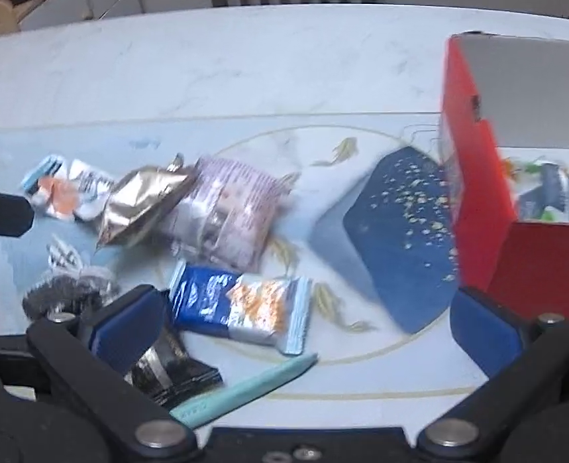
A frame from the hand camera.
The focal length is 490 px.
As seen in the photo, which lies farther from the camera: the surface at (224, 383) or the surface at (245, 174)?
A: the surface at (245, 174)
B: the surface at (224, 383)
A: the surface at (245, 174)
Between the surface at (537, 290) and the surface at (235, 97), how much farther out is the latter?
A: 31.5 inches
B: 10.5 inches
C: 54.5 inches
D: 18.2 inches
B: 10.5 inches
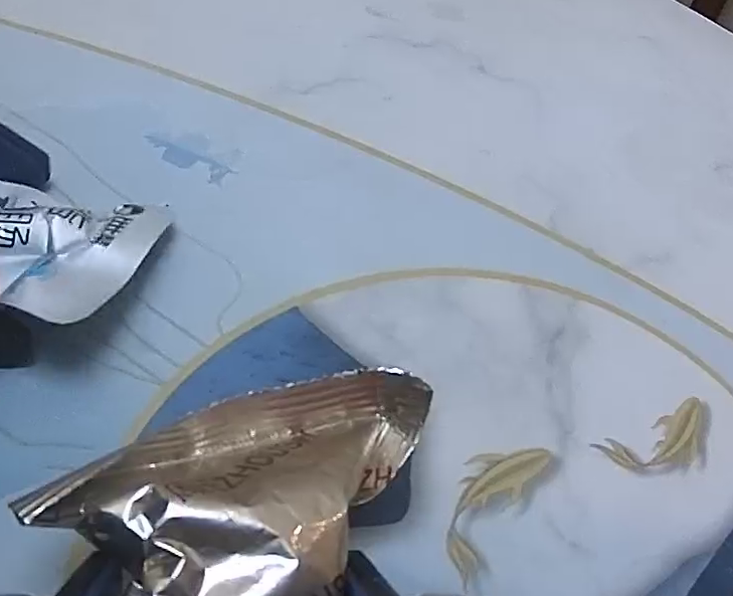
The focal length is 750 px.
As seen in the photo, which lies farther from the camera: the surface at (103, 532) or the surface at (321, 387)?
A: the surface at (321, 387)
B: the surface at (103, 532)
A: the surface at (321, 387)
